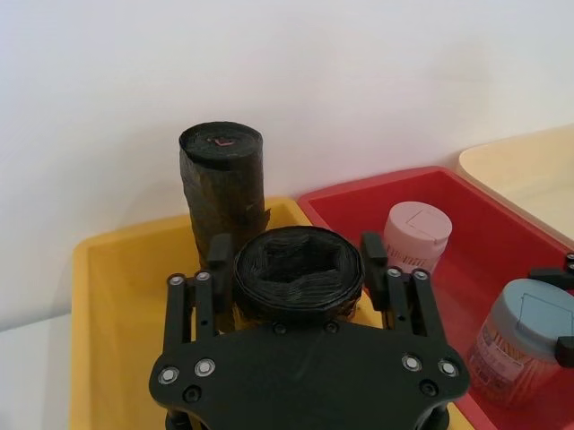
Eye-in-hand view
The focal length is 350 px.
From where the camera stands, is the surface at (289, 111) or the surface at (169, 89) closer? The surface at (169, 89)
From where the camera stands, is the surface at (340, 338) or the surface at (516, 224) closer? The surface at (340, 338)
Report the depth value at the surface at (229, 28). 23.6 centimeters
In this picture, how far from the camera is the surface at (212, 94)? 25.8 centimeters
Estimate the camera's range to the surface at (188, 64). 24.0 centimeters
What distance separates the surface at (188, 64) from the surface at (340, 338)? 20.5 centimeters
